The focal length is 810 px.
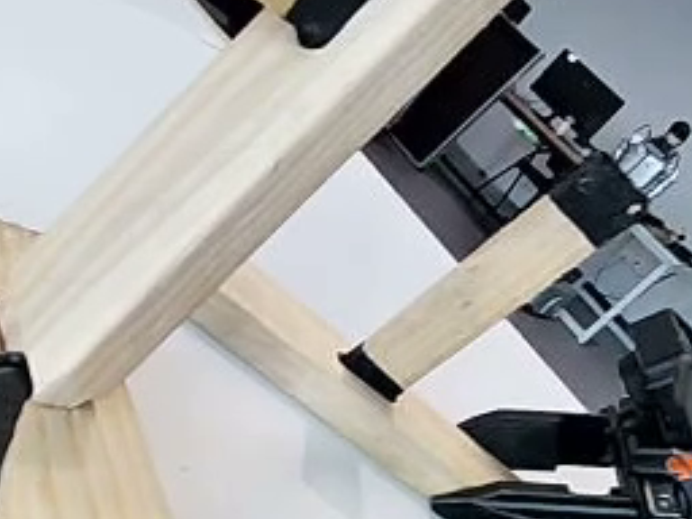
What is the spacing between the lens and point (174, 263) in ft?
0.59

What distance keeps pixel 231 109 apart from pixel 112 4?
408mm

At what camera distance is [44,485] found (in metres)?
0.16

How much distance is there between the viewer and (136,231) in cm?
18.5

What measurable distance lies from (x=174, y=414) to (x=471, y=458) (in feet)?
0.47

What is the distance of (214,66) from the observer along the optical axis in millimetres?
187

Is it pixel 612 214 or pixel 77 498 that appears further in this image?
pixel 612 214

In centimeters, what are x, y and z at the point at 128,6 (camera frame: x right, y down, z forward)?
(-14.6, -16.9, 56.5)

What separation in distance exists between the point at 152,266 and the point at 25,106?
0.641 ft

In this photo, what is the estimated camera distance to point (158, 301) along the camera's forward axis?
18.3 centimetres

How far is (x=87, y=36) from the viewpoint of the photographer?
46.6 centimetres

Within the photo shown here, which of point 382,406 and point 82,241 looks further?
point 382,406

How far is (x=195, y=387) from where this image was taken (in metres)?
0.27

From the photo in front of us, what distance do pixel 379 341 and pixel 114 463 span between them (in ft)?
0.51

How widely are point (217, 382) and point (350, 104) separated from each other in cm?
13.6

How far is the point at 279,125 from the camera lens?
6.81 inches

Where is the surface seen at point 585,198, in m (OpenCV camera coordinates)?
(0.087, -0.022, 0.302)

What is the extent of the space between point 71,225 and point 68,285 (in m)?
0.01

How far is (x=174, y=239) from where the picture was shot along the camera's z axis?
0.18 metres

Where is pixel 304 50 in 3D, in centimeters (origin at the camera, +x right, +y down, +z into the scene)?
(-0.9, -4.4, 17.7)
